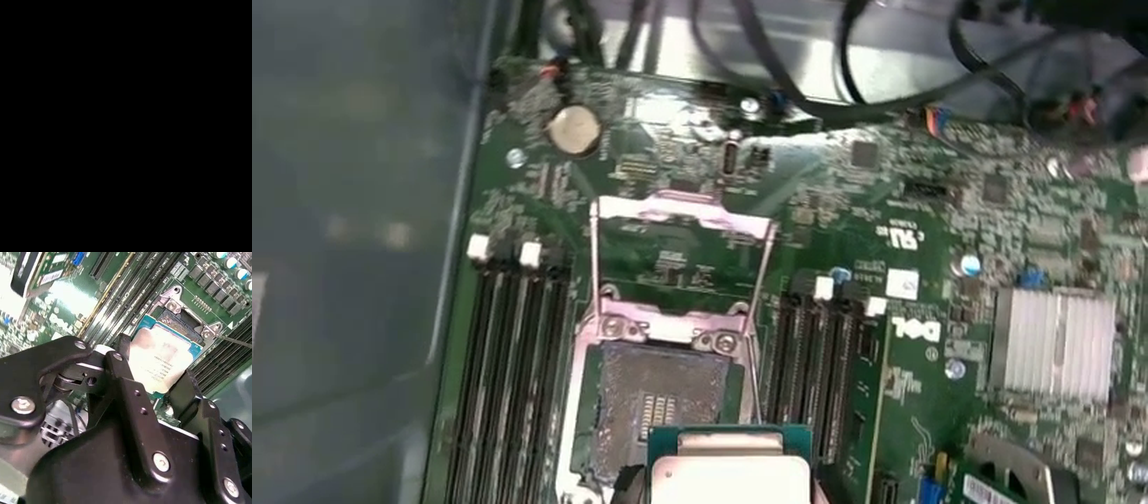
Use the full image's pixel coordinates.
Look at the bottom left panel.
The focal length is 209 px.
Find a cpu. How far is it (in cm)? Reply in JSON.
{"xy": [164, 359], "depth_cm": 14.6}
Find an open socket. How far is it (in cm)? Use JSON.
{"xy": [183, 320], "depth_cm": 20.7}
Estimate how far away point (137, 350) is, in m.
0.14
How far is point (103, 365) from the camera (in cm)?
11.2
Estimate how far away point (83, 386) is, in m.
0.11
